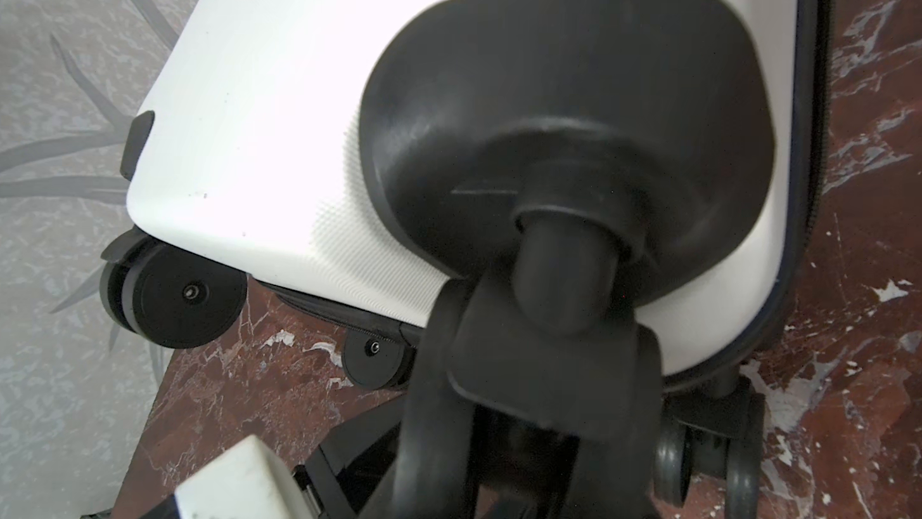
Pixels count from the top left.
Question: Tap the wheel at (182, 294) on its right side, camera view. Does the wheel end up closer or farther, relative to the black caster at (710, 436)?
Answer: Farther

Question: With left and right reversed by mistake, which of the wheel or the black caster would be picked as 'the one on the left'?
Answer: The black caster

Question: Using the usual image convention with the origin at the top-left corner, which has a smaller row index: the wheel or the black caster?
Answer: The wheel

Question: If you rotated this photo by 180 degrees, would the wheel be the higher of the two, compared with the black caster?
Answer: No

